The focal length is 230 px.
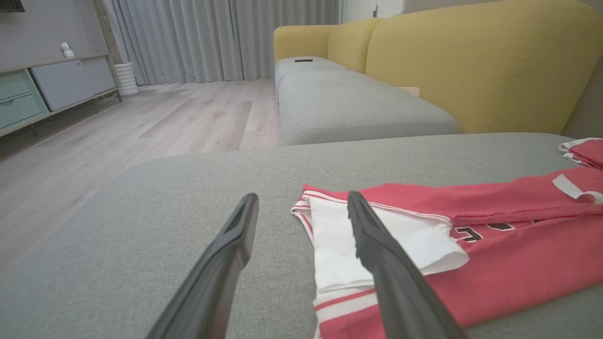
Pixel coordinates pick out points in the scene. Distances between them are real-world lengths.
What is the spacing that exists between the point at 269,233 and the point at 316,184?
0.109 meters

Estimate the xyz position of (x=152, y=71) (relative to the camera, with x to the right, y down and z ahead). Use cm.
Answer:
(-224.4, -163.6, 339.2)

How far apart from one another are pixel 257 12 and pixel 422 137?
358.5cm

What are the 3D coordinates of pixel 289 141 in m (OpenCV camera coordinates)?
(-0.041, -0.125, 0.768)

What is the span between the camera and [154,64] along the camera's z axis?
3.350 meters

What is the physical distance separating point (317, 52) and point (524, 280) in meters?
2.924

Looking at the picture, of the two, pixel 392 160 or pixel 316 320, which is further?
pixel 392 160

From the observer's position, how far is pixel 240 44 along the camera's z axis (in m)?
3.333

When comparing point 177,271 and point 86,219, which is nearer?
point 177,271

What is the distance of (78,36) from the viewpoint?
7.628 feet

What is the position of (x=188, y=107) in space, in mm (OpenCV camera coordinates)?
(-1109, -705, 2231)

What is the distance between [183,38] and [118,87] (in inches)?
50.95

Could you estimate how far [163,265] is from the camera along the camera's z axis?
0.233 m

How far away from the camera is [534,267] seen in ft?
0.648

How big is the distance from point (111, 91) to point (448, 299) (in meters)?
3.219

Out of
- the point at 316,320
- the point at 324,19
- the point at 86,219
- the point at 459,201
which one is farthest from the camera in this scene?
the point at 324,19

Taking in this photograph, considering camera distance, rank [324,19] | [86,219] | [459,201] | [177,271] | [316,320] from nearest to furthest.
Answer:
[316,320] < [177,271] < [459,201] < [86,219] < [324,19]

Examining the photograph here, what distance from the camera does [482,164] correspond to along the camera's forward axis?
14.51 inches

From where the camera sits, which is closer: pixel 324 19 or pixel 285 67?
pixel 285 67

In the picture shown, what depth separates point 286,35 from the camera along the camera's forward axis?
2588 millimetres

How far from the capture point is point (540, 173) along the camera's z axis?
345 mm

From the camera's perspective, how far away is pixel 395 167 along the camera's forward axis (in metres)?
0.369

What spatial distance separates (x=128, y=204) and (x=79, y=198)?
38.51 inches
